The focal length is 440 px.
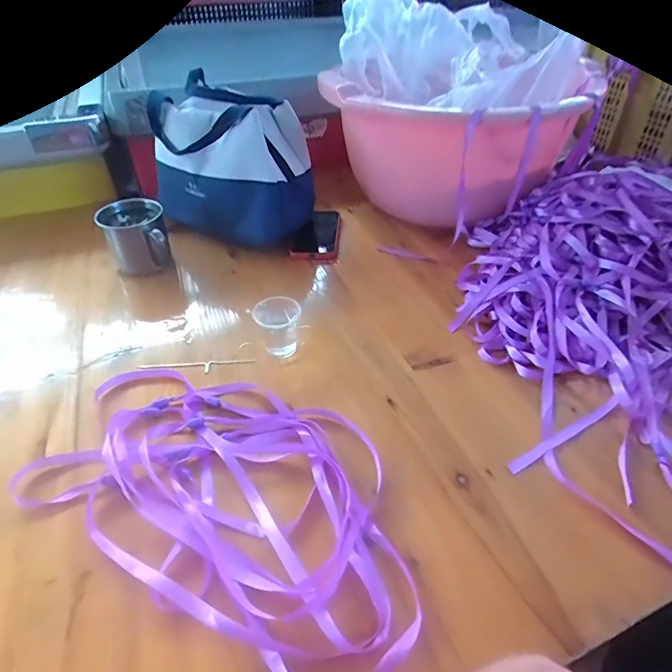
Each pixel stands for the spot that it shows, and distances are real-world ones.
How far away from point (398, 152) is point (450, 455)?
17.25 inches

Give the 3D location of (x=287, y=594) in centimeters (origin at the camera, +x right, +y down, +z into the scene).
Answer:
(-3.3, 17.5, 29.5)

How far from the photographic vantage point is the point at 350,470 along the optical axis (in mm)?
376

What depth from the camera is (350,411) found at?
42.5cm

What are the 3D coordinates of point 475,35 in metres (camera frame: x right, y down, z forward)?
(0.277, -0.595, 0.866)

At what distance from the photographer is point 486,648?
0.281 metres

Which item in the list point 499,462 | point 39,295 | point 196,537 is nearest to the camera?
point 196,537

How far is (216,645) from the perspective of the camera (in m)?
0.281

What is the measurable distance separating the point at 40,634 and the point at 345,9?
36.52 inches

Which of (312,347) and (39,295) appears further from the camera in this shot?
(39,295)

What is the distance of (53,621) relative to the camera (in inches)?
11.52

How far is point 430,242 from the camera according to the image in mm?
672

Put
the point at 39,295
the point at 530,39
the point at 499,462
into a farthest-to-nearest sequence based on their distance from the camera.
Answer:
the point at 530,39 → the point at 39,295 → the point at 499,462

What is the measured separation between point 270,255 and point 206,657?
1.576ft

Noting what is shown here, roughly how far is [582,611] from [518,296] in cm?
31.2

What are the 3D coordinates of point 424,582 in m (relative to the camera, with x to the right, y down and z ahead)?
(0.063, 0.175, 0.310)

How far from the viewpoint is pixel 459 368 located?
468 millimetres

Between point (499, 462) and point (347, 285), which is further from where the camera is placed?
point (347, 285)

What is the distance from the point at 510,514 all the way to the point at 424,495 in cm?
6.8

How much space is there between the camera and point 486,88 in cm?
54.6

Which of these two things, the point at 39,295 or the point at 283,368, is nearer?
the point at 283,368

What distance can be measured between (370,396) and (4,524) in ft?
1.050

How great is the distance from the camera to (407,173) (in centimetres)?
64.1
